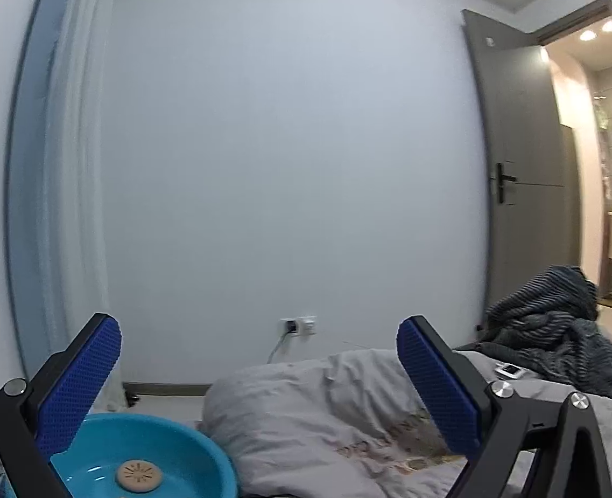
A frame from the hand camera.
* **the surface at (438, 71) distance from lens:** 160 cm
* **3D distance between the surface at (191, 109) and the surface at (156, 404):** 138 cm
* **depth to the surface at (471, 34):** 153 cm
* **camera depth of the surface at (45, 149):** 68 cm
